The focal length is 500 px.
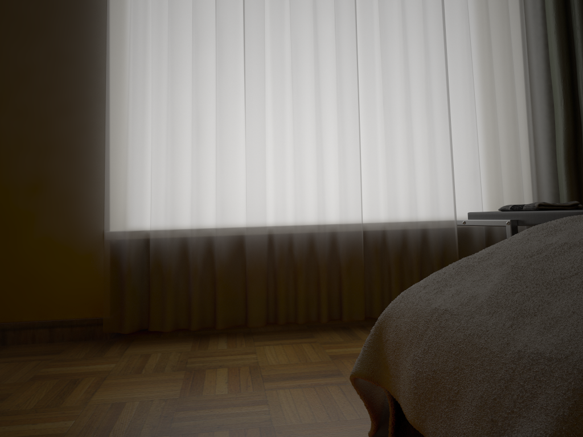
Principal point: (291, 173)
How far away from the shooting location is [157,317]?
7.19 feet

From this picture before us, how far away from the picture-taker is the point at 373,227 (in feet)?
7.74

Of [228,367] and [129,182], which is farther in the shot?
[129,182]

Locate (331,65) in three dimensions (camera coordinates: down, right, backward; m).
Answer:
(-0.52, 0.19, -2.41)

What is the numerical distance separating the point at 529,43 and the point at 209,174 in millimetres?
1716

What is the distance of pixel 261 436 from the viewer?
1.21 m

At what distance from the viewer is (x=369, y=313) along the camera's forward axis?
235 cm

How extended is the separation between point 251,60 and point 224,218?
0.74 m

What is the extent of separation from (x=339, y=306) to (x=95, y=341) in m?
1.09

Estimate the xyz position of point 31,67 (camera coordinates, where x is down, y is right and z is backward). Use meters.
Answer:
(-0.48, -1.19, -2.30)

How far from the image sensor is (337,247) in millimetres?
2342

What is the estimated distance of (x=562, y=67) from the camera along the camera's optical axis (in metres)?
2.42

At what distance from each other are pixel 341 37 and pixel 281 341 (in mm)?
1412

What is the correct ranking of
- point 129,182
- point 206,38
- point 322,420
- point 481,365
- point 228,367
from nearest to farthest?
point 481,365 < point 322,420 < point 228,367 < point 129,182 < point 206,38

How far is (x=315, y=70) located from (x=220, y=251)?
0.94m

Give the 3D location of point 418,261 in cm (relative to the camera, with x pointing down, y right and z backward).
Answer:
(41, 59, -235)

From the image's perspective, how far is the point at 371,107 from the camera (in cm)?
240

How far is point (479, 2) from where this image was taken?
2.54 m

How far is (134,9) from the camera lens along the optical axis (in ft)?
7.46

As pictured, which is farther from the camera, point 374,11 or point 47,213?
point 374,11

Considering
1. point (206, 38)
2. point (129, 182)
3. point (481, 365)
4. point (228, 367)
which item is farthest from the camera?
point (206, 38)

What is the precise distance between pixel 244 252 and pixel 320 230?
1.19ft

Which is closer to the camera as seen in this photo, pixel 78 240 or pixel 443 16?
pixel 78 240
